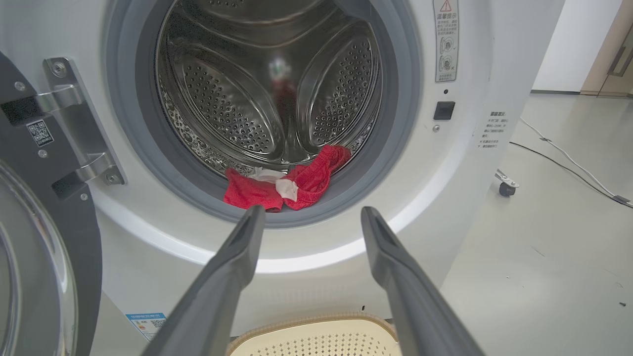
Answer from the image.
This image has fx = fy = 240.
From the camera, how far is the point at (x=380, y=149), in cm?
31 cm
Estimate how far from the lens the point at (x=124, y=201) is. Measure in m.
0.31 m
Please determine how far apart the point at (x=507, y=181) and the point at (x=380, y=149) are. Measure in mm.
950 mm
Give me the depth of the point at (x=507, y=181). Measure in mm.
965 mm
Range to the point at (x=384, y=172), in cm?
33 cm
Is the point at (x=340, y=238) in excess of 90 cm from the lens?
no
